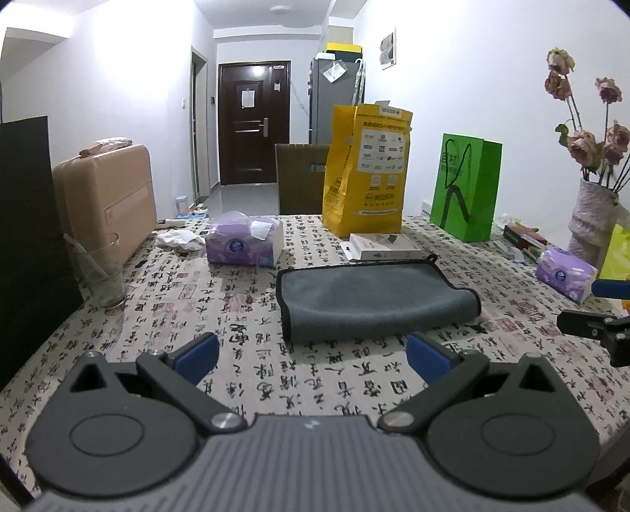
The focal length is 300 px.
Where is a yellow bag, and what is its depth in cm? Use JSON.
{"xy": [366, 173], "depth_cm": 59.0}
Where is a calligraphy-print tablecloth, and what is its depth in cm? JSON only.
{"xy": [244, 378], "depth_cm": 29.4}
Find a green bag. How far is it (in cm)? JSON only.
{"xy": [467, 185], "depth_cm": 64.1}
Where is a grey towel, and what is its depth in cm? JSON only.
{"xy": [374, 299], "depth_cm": 41.2}
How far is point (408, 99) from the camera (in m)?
1.734
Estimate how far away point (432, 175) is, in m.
1.568
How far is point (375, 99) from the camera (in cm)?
240.4
